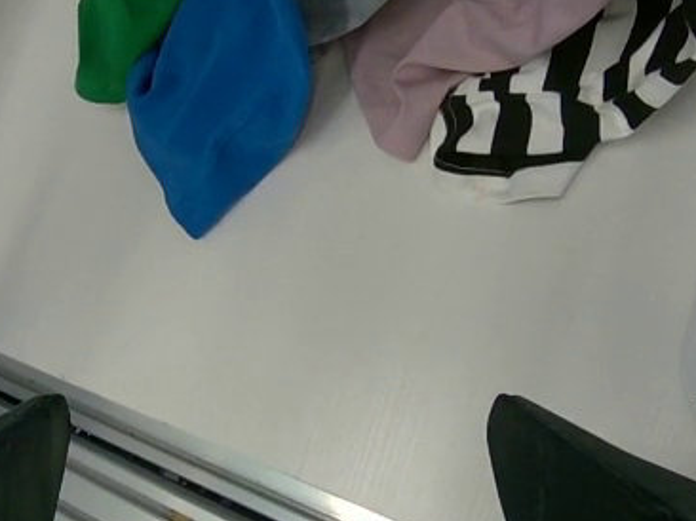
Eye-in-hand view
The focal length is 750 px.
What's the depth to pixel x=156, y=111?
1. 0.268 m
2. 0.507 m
2
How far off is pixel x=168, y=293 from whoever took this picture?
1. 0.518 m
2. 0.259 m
1
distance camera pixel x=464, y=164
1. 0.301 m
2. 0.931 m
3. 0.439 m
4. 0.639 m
3
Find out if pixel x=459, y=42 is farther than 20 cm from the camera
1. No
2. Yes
2
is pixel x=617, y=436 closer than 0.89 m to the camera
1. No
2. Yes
2
